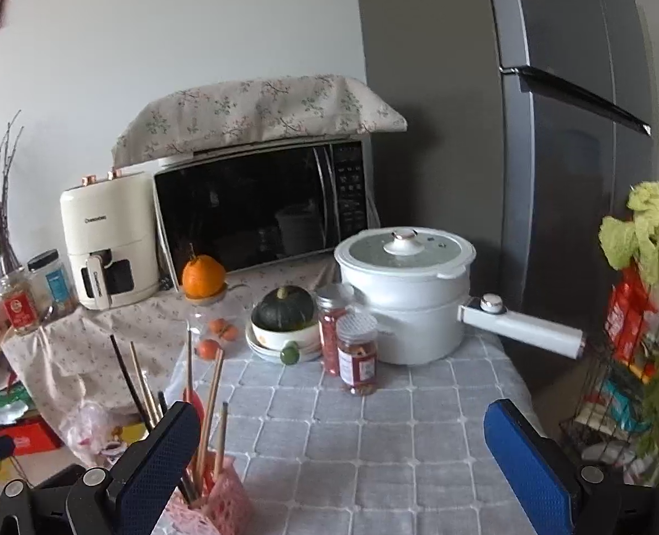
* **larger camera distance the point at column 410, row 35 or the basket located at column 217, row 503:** the point at column 410, row 35
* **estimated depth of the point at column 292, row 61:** 88 cm
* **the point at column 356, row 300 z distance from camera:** 51 cm
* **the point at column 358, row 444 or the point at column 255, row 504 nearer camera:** the point at column 255, row 504
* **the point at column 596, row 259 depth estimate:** 70 cm
